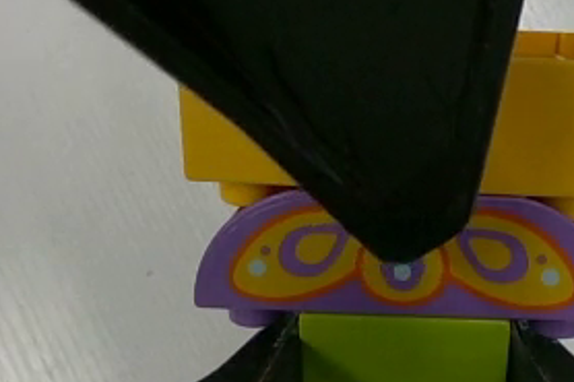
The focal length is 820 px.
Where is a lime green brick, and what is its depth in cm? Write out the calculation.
Position in the image: (376, 370)
Edge pixels: (304, 368), (504, 376)
Apparent span = √((504 - 304)² + (376 - 368)²) = 200 px
Real span ≈ 3.1 cm
Distance from the camera = focal length · real span / apparent span = 820 · 3.1 / 200 = 12.7 cm
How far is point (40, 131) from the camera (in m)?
0.292
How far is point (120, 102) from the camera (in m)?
0.295
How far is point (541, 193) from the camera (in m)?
0.114
